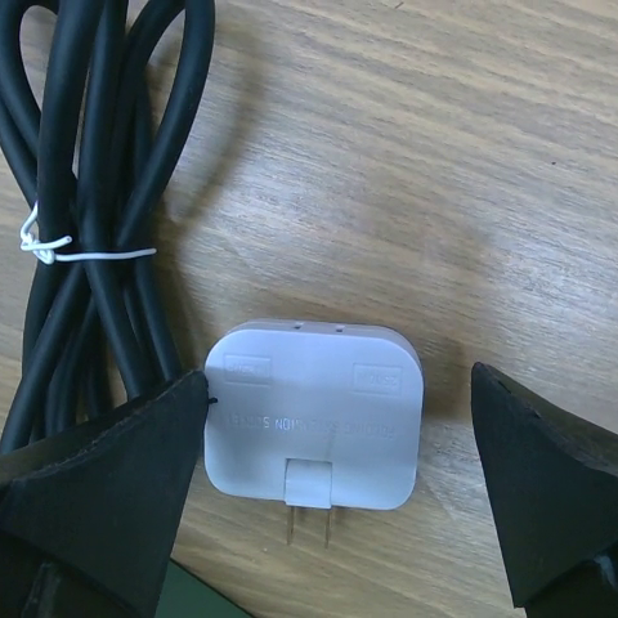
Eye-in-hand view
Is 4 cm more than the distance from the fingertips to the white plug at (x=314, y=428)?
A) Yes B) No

A

